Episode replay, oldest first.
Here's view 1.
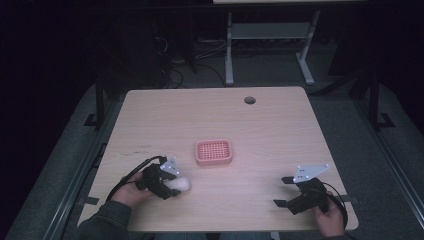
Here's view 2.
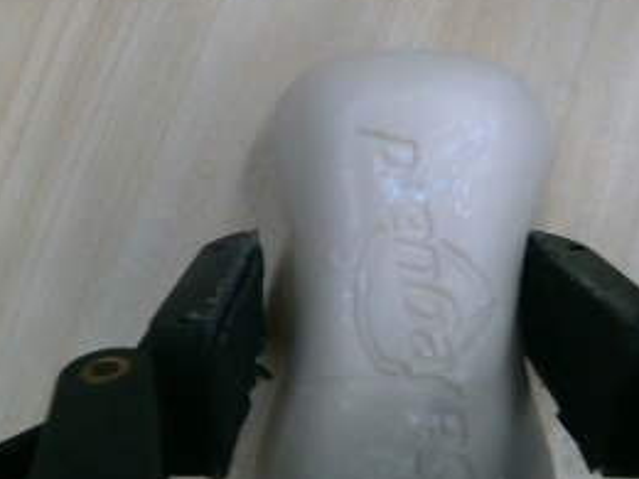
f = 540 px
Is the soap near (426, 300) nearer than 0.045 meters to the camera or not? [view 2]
No.
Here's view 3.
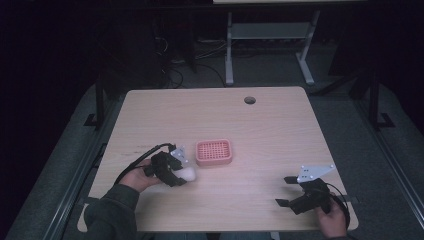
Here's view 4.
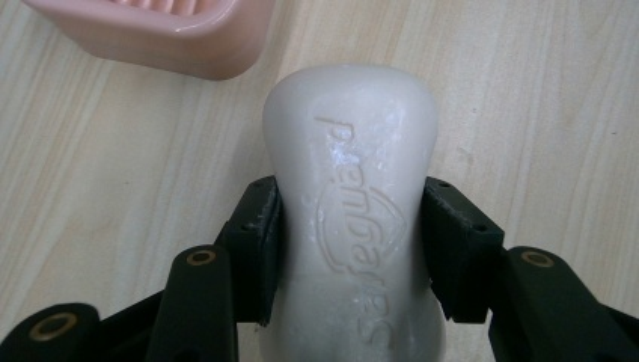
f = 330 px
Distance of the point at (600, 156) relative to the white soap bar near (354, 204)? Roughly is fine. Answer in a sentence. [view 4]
My estimate is 0.13 meters.
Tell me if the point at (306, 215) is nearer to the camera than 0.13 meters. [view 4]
Yes.
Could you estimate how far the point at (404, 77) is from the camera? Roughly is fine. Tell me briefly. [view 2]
0.09 meters or so.
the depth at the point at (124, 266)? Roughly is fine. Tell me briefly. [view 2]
Somewhere near 0.12 meters.
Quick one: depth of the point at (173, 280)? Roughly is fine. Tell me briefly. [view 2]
Looks like 0.12 meters.
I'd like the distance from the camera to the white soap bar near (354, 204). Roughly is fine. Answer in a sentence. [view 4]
Its depth is about 0.07 meters.
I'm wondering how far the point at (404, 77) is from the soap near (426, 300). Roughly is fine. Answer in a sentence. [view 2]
That's roughly 0.04 meters.
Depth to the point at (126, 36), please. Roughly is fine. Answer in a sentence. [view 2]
The point at (126, 36) sits about 0.13 meters away.
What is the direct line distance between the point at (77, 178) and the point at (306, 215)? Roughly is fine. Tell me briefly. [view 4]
Estimated: 0.12 meters.
